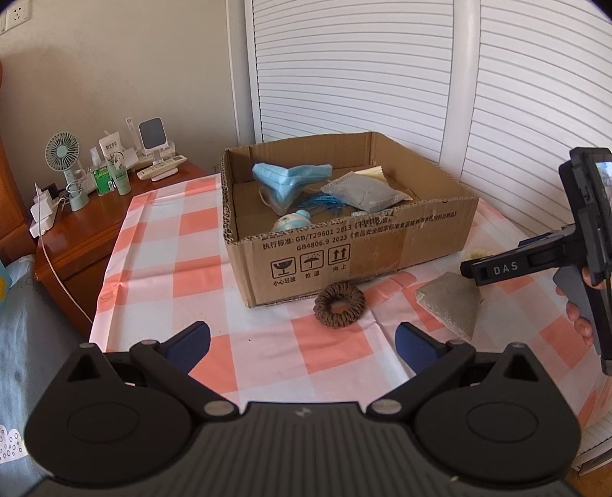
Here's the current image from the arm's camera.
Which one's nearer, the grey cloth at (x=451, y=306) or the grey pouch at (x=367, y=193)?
Should be the grey cloth.
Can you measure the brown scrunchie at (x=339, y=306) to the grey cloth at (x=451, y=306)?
Just about 9.8 centimeters.
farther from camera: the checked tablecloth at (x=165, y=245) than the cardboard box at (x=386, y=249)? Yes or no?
Yes
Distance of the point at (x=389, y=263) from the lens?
The point at (x=389, y=263) sits about 26.4 centimeters away.
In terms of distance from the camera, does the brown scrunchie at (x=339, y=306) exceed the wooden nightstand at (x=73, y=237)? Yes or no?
No
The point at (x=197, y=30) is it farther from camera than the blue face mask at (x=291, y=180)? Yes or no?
Yes
